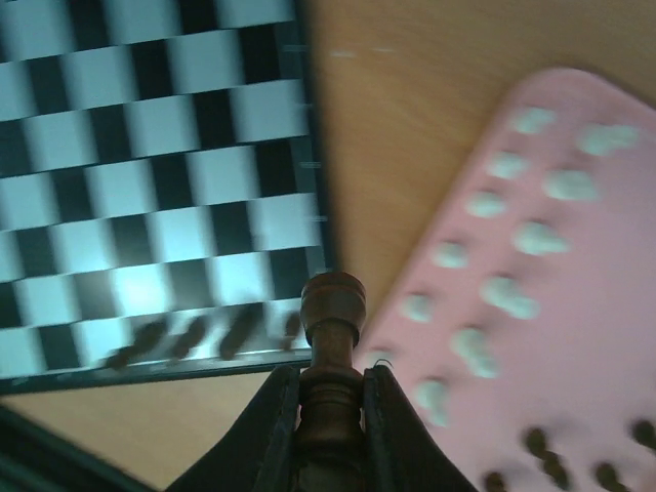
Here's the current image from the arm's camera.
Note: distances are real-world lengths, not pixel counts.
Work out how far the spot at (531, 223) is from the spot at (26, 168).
0.309 meters
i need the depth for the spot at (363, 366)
0.263 meters
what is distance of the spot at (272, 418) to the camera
0.065 meters
